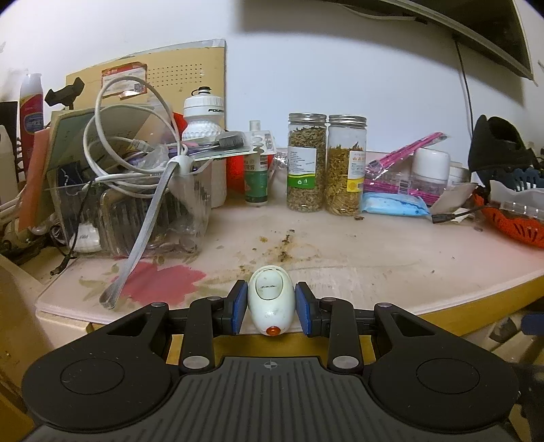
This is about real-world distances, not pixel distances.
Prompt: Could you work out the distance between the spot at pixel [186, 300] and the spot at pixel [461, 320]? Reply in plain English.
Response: About 9.9 in.

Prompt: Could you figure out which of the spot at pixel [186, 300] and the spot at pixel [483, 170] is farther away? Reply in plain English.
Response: The spot at pixel [483, 170], I'd say.

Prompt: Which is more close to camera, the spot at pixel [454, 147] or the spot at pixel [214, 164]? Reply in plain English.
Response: The spot at pixel [214, 164] is in front.

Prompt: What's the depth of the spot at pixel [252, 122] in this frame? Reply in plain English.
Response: Roughly 15.0 in.

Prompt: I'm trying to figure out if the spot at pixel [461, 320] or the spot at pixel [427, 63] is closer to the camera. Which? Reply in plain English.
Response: The spot at pixel [461, 320], by the look of it.

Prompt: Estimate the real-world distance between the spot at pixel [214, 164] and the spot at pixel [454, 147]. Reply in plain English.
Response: About 24.3 in, straight-line.

